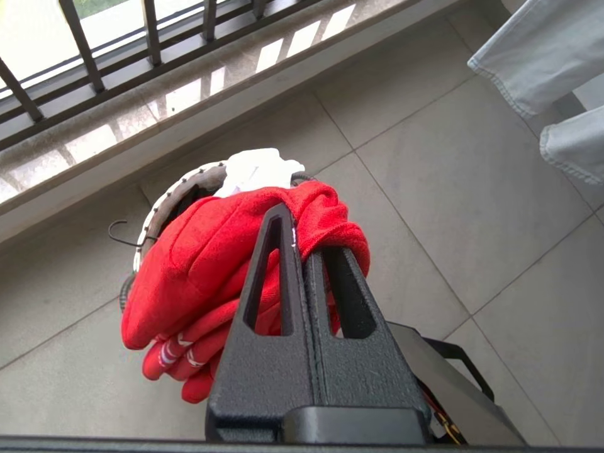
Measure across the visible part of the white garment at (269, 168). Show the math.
True size ≈ 15.1 cm
Opposite edges: (227, 175), (301, 164)
Size in pixels = sqrt((301 - 227)^2 + (175 - 164)^2) = 75 px
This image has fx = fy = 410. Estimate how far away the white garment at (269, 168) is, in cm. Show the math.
Distance from the camera = focal length * true size / size in pixels = 410 * 15.1 / 75 = 82.5 cm
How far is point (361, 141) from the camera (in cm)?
127.1
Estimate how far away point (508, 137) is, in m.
1.40
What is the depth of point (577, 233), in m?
1.37
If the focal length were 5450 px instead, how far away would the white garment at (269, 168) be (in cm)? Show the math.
Distance from the camera = focal length * true size / size in pixels = 5450 * 15.1 / 75 = 1097.3 cm
